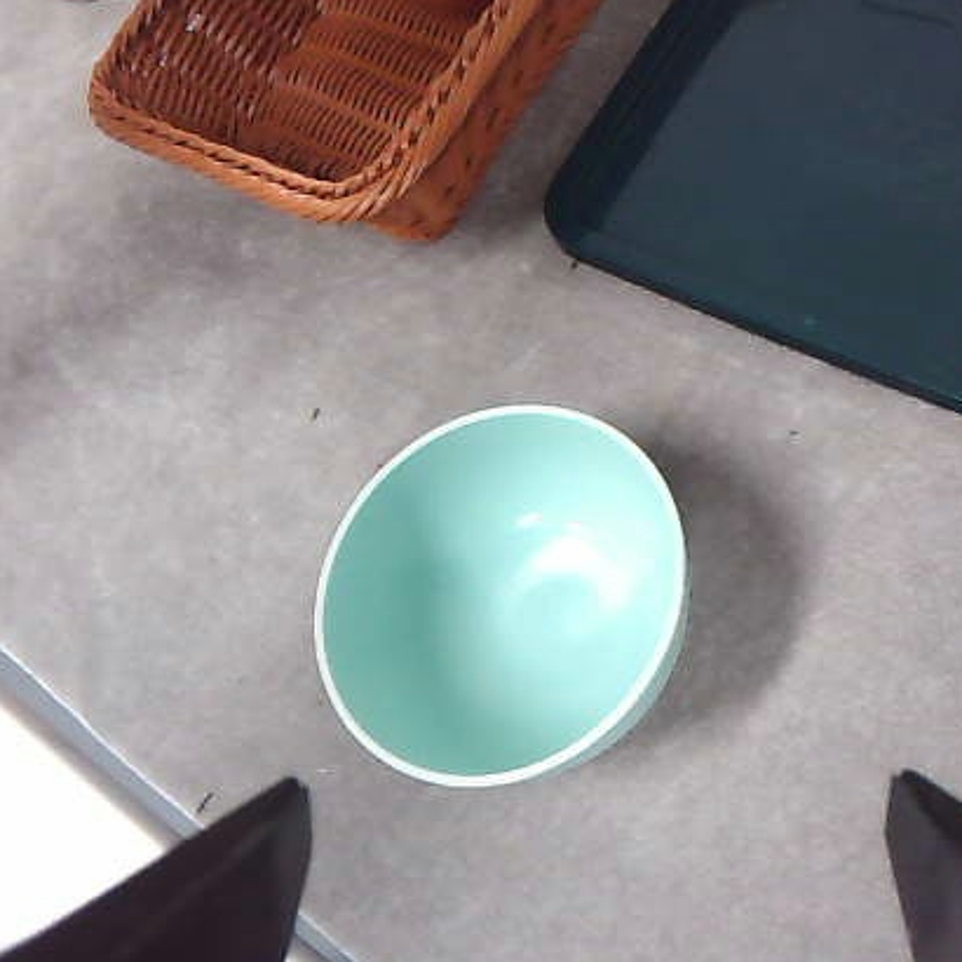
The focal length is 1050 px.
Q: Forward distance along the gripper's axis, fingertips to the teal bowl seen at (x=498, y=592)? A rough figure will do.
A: 233 mm.
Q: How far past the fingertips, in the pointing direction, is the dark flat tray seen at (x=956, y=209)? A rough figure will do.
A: 278 mm.
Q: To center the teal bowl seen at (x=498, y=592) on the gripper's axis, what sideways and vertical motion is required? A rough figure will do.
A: Left 35 mm, down 72 mm.
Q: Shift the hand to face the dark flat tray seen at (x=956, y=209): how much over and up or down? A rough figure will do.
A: Right 122 mm, up 51 mm.
